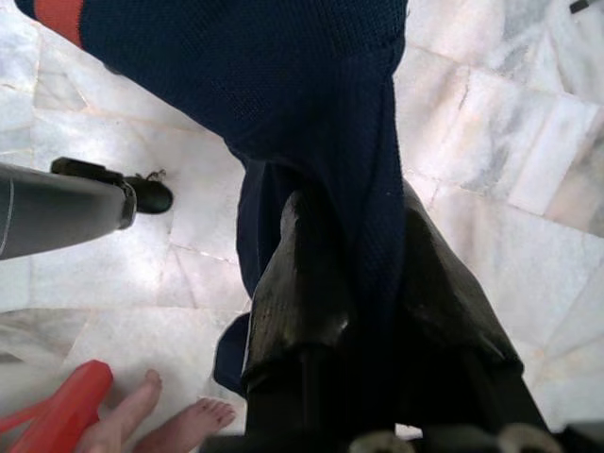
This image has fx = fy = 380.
Comparing point (452, 226) and point (119, 99), the more distant object is point (452, 226).
A string stretched from point (111, 327) to point (425, 76) would measure 894 mm.
Point (425, 76) lies at roughly 857 mm from the camera.
The distance from the camera to point (102, 383) is 812 mm.
From where the picture was taken, point (197, 419) is about 860 mm away.
